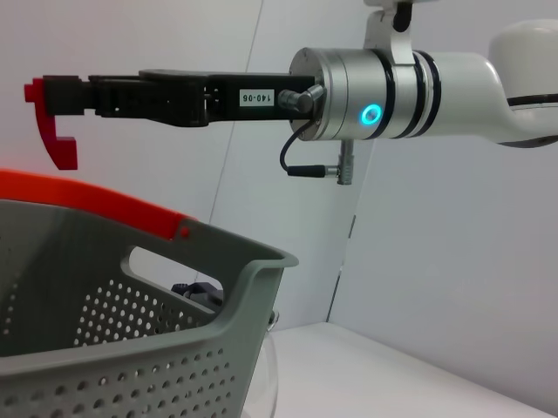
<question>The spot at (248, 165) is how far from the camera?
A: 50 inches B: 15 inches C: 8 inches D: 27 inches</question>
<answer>D</answer>
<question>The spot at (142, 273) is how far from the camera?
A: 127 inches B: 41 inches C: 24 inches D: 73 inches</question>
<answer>C</answer>
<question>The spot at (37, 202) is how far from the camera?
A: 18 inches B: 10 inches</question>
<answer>A</answer>
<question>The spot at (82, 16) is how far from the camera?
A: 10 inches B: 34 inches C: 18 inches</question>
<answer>C</answer>
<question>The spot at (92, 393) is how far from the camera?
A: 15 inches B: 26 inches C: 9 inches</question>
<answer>C</answer>
